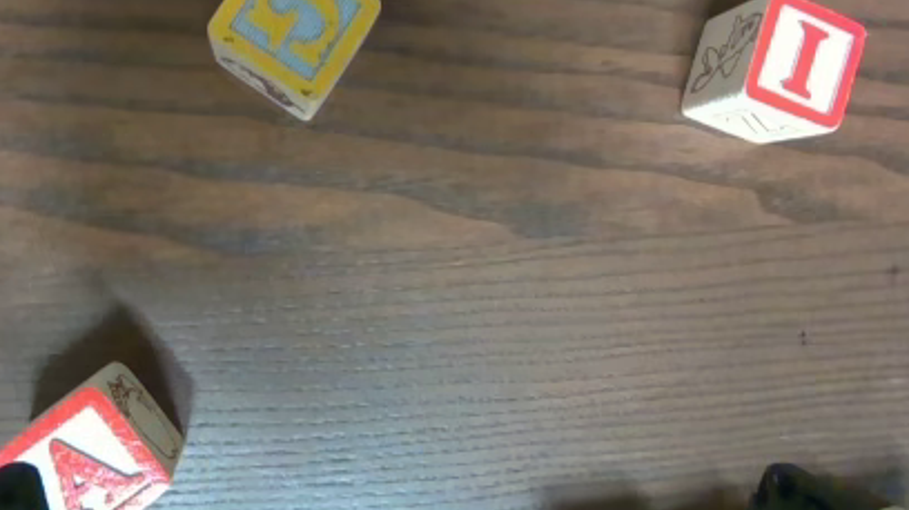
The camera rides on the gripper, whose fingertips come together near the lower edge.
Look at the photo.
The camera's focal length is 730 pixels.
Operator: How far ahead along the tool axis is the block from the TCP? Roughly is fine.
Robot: Close to 5 centimeters.
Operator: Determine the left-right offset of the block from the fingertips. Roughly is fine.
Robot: 7 centimeters to the left to line up with the block.
